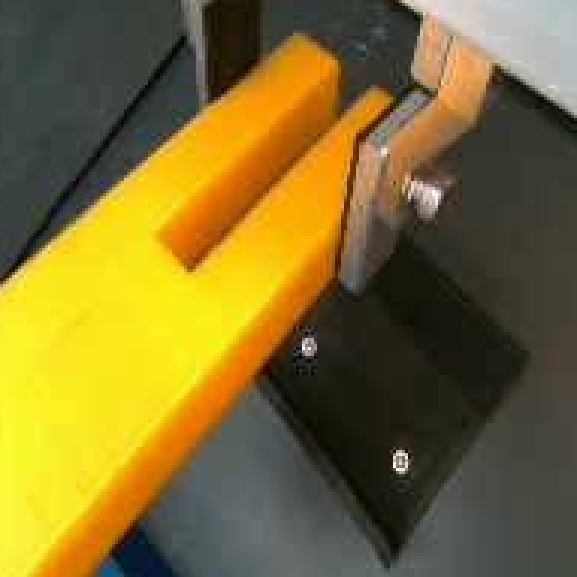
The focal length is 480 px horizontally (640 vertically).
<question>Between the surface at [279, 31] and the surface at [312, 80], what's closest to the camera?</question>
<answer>The surface at [312, 80].</answer>
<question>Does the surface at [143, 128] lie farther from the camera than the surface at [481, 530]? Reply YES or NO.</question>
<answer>YES.</answer>
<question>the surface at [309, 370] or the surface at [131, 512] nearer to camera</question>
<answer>The surface at [131, 512].</answer>
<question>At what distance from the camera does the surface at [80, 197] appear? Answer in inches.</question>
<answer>Around 15.7 in.</answer>
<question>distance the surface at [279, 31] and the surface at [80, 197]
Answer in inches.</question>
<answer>Around 7.9 in.</answer>
